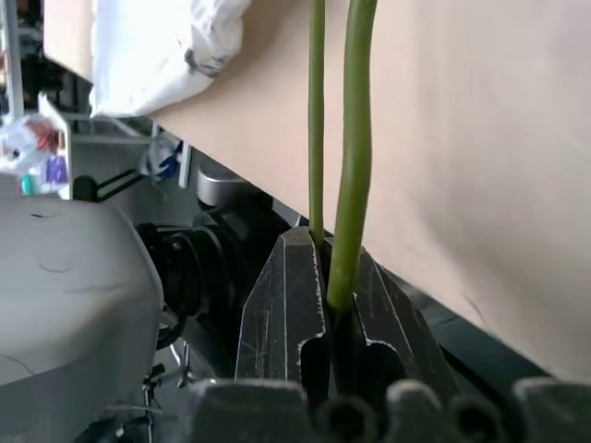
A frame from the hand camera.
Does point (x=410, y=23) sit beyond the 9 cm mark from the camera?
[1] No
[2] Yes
[2]
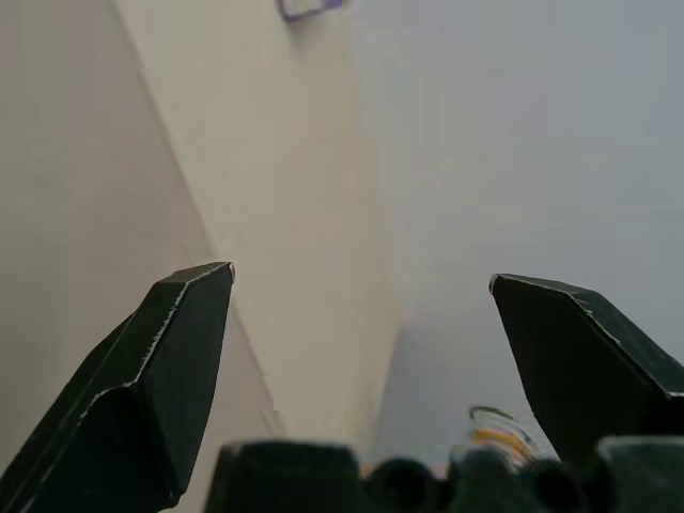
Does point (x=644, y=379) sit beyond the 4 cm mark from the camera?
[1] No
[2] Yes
[2]
